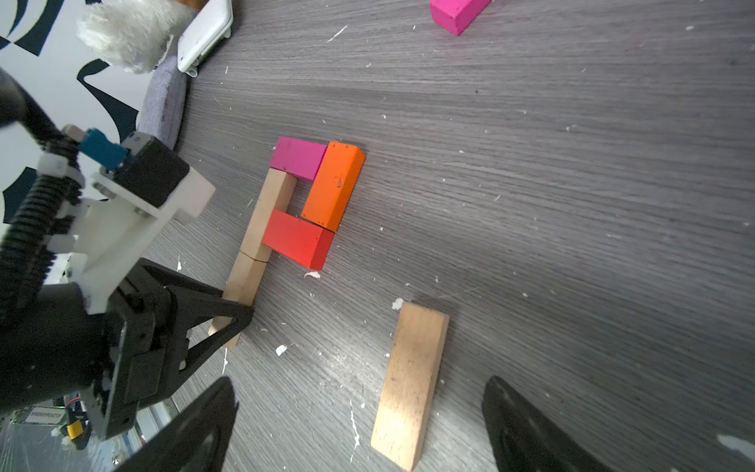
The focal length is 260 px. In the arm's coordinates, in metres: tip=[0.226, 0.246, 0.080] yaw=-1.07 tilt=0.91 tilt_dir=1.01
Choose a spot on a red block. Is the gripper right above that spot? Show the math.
Red block: at (297, 241)
Where the gripper would land: (417, 369)
Offset right in the image ≈ -0.091 m
Offset up in the image ≈ 0.076 m
Image right, in the arm's axes = (cos(yaw), sin(yaw)) = (cos(-1.07), sin(-1.07)) = (0.480, -0.877)
Image up, in the arm's axes = (-sin(yaw), cos(yaw)) = (0.877, 0.480)
Move = offset right * image right + offset up * image up = -0.091 * (0.480, -0.877) + 0.076 * (0.877, 0.480) = (0.023, 0.116) m
Target = tip + move = (0.226, 0.246) + (0.023, 0.116) = (0.249, 0.362) m
Distance to move = sqrt(0.023^2 + 0.116^2) = 0.118 m
Lined up (within 0.02 m)? 0.118 >= 0.02, so no
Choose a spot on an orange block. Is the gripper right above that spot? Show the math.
Orange block: at (335, 186)
Where the gripper would land: (417, 369)
Offset right in the image ≈ -0.057 m
Offset up in the image ≈ 0.111 m
Image right, in the arm's axes = (cos(yaw), sin(yaw)) = (cos(-1.07), sin(-1.07)) = (0.480, -0.877)
Image up, in the arm's axes = (-sin(yaw), cos(yaw)) = (0.877, 0.480)
Move = offset right * image right + offset up * image up = -0.057 * (0.480, -0.877) + 0.111 * (0.877, 0.480) = (0.070, 0.103) m
Target = tip + move = (0.226, 0.246) + (0.070, 0.103) = (0.296, 0.349) m
Distance to move = sqrt(0.070^2 + 0.103^2) = 0.125 m
Lined up (within 0.02 m)? 0.125 >= 0.02, so no
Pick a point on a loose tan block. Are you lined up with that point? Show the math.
Loose tan block: at (413, 380)
Where the gripper would land: (417, 369)
Offset right in the image ≈ -0.004 m
Offset up in the image ≈ -0.005 m
Image right, in the arm's axes = (cos(yaw), sin(yaw)) = (cos(-1.07), sin(-1.07)) = (0.480, -0.877)
Image up, in the arm's axes = (-sin(yaw), cos(yaw)) = (0.877, 0.480)
Move = offset right * image right + offset up * image up = -0.004 * (0.480, -0.877) + (-0.005) * (0.877, 0.480) = (-0.006, 0.001) m
Target = tip + move = (0.226, 0.246) + (-0.006, 0.001) = (0.220, 0.247) m
Distance to move = sqrt((-0.006)^2 + 0.001^2) = 0.006 m
Lined up (within 0.02 m)? 0.006 < 0.02, so yes
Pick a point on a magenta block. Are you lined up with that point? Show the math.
Magenta block: at (300, 157)
Where the gripper would land: (417, 369)
Offset right in the image ≈ -0.093 m
Offset up in the image ≈ 0.144 m
Image right, in the arm's axes = (cos(yaw), sin(yaw)) = (cos(-1.07), sin(-1.07)) = (0.480, -0.877)
Image up, in the arm's axes = (-sin(yaw), cos(yaw)) = (0.877, 0.480)
Move = offset right * image right + offset up * image up = -0.093 * (0.480, -0.877) + 0.144 * (0.877, 0.480) = (0.082, 0.151) m
Target = tip + move = (0.226, 0.246) + (0.082, 0.151) = (0.308, 0.397) m
Distance to move = sqrt(0.082^2 + 0.151^2) = 0.172 m
Lined up (within 0.02 m)? 0.172 >= 0.02, so no
